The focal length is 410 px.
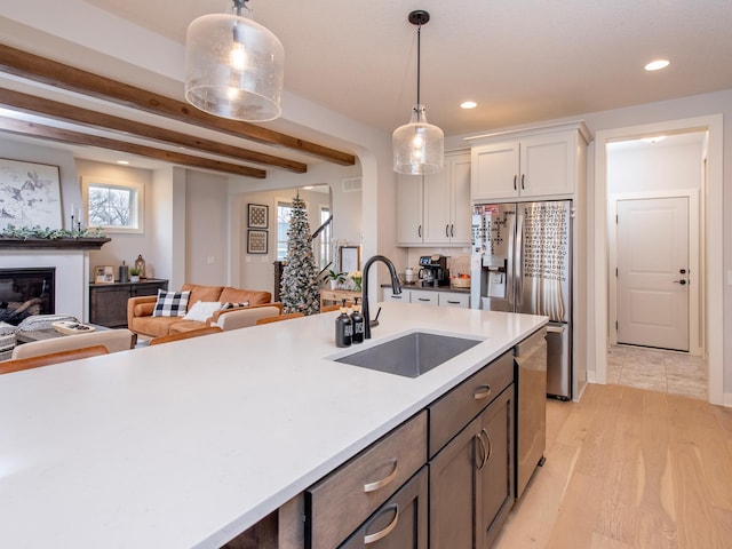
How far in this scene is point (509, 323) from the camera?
2.34 metres

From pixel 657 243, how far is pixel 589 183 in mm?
2231

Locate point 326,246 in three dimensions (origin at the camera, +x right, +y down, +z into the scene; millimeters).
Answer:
(-730, -519, 7566)

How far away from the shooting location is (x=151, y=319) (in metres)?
5.25

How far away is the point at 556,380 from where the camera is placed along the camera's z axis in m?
3.66

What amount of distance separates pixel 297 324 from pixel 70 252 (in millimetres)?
5080

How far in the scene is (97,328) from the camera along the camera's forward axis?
4.20 metres

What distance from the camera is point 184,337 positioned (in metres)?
2.05

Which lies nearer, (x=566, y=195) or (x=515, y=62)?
(x=515, y=62)

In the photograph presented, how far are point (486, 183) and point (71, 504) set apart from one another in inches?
159

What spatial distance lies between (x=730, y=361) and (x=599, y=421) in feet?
4.64

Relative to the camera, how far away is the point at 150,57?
267cm

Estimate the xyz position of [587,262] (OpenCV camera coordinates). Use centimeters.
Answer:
(221, -12, 409)

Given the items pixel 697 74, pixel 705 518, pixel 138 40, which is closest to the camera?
pixel 705 518

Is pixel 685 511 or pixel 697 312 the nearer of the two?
pixel 685 511

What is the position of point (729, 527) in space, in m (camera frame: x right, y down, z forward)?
(1.75, 1.22, 1.97)

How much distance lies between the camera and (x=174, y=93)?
3.04 meters

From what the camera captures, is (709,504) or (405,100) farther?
(405,100)

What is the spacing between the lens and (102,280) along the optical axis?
6.38m

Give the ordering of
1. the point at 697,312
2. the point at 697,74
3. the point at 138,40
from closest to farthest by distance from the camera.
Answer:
the point at 138,40 → the point at 697,74 → the point at 697,312

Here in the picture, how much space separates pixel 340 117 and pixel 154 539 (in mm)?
4112

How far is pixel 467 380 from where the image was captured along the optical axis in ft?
4.76

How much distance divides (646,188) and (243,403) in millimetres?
6191
